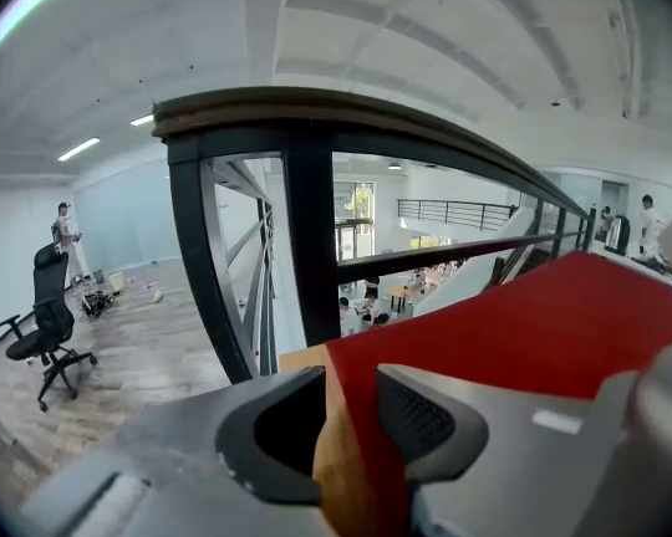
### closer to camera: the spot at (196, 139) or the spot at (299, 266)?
the spot at (196, 139)

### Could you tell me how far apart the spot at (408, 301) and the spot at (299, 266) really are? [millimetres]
about 6424 mm

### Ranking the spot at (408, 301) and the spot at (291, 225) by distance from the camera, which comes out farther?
the spot at (408, 301)

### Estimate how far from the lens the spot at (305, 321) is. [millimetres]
about 268 mm

